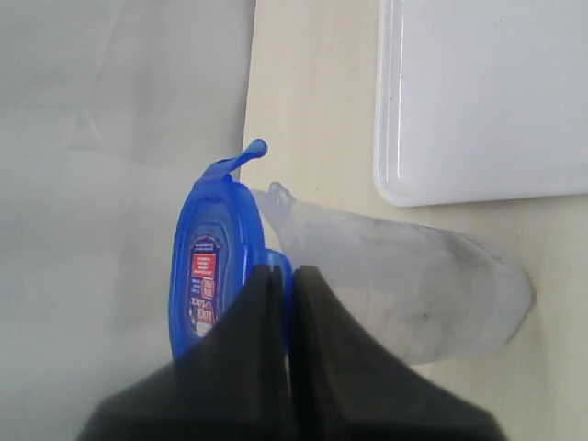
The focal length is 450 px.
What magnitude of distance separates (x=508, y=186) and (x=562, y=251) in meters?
0.045

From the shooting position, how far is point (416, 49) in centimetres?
33.4

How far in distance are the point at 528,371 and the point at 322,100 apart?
0.272 metres

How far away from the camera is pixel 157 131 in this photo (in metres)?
0.502

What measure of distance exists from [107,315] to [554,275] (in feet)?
1.337

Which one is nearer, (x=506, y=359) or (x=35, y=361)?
(x=506, y=359)

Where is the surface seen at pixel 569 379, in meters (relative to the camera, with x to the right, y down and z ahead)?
(0.139, 0.090, 0.229)

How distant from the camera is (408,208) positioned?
12.74 inches

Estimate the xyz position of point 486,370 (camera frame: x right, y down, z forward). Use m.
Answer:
(0.113, 0.099, 0.266)

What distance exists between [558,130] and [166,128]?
388mm

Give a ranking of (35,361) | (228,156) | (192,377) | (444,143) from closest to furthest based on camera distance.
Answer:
(192,377), (444,143), (35,361), (228,156)

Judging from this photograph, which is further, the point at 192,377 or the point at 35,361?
the point at 35,361

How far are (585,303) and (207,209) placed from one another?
0.192 m

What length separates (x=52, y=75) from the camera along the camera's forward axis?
1.476 feet

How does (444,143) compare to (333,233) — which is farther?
(444,143)

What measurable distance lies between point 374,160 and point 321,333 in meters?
0.275

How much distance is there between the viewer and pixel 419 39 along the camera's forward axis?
0.332 m

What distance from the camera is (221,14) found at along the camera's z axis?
546 mm

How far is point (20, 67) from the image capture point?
436 millimetres

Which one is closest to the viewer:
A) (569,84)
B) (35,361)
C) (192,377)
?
(192,377)

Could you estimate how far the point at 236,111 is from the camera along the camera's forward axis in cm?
55.3

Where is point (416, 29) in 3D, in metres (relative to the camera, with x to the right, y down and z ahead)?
(0.092, -0.125, 0.336)

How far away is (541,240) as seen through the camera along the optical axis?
247 mm
